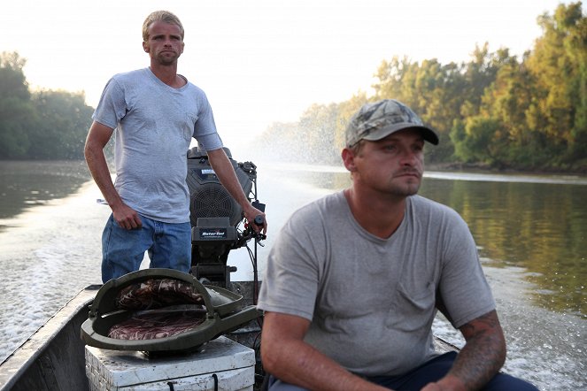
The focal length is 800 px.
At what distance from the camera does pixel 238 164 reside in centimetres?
599

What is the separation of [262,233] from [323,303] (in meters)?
2.41

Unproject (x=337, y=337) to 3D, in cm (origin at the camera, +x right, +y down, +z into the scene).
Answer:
(16, 51, 288)

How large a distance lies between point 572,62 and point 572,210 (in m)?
53.5

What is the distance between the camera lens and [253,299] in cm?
521

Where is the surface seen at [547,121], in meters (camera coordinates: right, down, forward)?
(24.85, -7.23, 77.94)

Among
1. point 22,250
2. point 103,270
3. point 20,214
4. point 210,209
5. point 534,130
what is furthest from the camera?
point 534,130

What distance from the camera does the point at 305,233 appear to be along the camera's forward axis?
9.28ft

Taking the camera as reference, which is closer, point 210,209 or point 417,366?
point 417,366

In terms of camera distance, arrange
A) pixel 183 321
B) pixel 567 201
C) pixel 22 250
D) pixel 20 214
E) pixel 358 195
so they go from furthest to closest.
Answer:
pixel 567 201, pixel 20 214, pixel 22 250, pixel 183 321, pixel 358 195

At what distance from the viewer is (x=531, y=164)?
255 ft

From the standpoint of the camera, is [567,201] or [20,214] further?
[567,201]

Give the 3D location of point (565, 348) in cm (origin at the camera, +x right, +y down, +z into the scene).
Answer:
(227, 127, 664)

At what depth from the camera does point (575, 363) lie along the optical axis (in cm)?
618

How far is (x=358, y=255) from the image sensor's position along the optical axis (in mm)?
2842

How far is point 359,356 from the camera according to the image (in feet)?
9.41

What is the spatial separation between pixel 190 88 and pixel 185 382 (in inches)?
82.2

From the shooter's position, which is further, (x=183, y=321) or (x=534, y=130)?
(x=534, y=130)

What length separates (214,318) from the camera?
3.22 m

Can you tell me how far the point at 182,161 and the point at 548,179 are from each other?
52.3 m

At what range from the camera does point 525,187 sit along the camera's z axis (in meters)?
38.4

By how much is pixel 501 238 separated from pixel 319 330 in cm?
1252

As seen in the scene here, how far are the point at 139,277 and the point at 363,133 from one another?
1.19 meters
